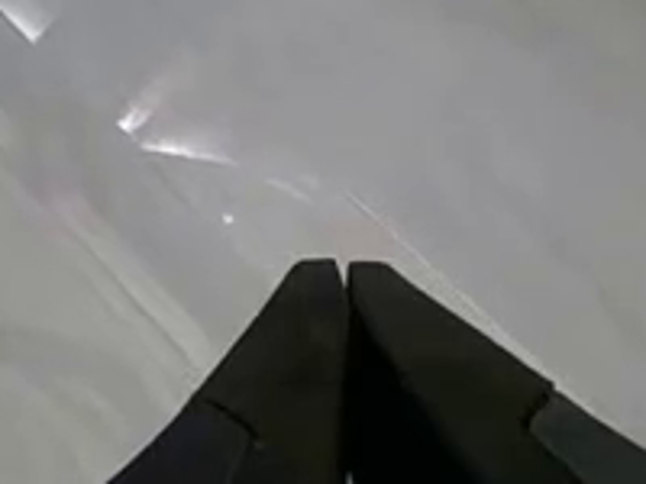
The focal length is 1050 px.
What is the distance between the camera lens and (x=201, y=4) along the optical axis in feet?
0.955

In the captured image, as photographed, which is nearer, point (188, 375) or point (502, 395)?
point (502, 395)

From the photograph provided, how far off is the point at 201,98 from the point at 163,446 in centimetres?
22.3

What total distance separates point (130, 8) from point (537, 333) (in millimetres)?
149

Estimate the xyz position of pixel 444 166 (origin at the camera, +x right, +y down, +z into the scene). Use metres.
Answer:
(0.029, -0.019, 0.256)

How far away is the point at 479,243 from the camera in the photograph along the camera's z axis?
249mm

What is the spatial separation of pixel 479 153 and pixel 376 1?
51 millimetres

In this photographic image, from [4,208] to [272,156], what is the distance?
0.274 feet

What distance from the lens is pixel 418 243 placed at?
0.254 m

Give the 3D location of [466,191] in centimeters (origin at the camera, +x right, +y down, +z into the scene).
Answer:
(3.4, -1.2, 25.3)

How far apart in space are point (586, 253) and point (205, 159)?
0.101 meters

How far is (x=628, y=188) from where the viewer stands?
0.787ft

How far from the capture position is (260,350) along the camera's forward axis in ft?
0.273

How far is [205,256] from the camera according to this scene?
0.272m

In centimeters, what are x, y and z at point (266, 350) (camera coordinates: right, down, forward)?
(-0.5, 0.8, 8.3)

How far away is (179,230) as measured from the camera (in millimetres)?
276

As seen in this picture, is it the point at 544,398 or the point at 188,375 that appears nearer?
the point at 544,398

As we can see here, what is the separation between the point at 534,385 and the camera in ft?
0.259

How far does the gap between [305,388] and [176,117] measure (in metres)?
0.216

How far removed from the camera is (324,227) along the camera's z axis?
0.263m

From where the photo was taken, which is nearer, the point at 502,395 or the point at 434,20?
the point at 502,395
